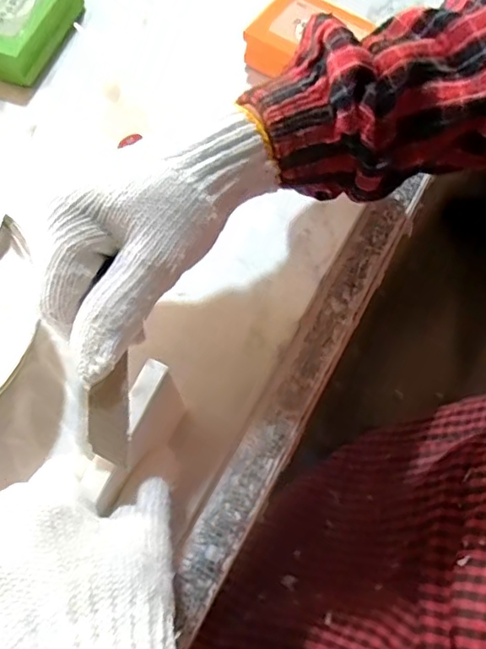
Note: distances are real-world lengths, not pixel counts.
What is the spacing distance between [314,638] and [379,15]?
475 millimetres

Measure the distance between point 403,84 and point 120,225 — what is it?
142mm

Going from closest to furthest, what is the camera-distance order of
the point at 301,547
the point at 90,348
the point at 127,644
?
the point at 127,644 < the point at 90,348 < the point at 301,547

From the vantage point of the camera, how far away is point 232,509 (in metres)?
0.32

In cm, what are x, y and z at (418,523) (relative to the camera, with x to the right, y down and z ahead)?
(14.1, 15.9, 46.8)

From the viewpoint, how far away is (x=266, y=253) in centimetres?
37.0

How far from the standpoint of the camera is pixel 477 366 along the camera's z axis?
3.818ft

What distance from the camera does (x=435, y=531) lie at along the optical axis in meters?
0.44

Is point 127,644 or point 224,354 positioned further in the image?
point 224,354

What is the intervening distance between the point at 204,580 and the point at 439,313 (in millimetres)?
971

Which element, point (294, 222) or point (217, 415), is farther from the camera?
point (294, 222)

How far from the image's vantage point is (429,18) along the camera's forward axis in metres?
0.27

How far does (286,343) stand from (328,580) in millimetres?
268

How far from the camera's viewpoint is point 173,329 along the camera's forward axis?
0.35 metres

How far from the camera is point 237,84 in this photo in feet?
1.42

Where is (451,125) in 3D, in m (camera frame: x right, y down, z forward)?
(0.095, -0.091, 0.264)

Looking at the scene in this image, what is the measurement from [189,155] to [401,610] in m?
0.37

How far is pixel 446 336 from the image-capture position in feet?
3.85

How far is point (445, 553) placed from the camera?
16.67 inches

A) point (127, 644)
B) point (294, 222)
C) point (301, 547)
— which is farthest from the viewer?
point (301, 547)

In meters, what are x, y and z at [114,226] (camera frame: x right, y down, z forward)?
(-0.055, -0.042, 0.252)

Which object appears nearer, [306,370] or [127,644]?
[127,644]

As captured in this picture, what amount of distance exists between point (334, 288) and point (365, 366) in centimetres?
82.7
